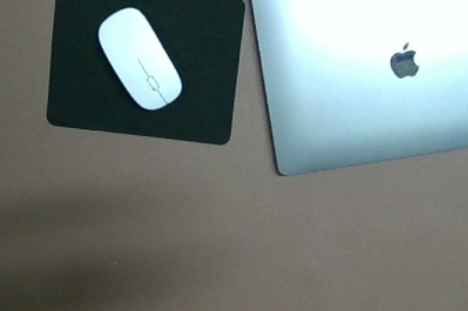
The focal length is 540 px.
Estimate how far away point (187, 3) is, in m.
0.578
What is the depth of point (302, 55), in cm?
57.7
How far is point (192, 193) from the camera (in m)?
0.605
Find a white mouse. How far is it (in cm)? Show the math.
Location: (134, 51)
Edge pixels: (113, 15), (166, 104)
Size in the image = √((166 − 113)² + (104 − 15)²) = 104 px
Real size ≈ 10.9 cm
Depth = focal length × real size / size in the image = 540 × 10.9 / 104 = 56.6 cm
